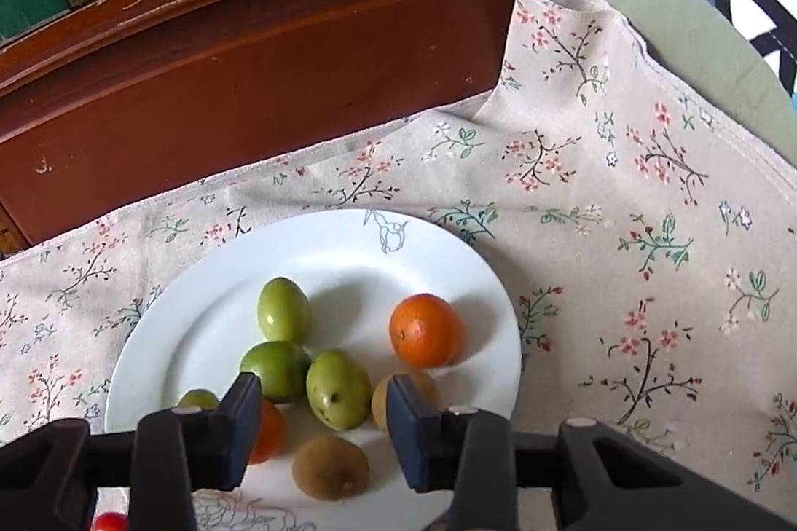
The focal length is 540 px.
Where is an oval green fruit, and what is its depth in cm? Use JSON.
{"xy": [285, 313], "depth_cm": 25.7}
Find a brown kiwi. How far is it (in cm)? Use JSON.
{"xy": [329, 467], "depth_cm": 19.4}
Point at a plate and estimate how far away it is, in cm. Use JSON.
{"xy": [354, 260], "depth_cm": 29.6}
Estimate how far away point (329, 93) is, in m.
0.35
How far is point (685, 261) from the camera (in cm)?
22.6
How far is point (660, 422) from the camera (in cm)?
18.4
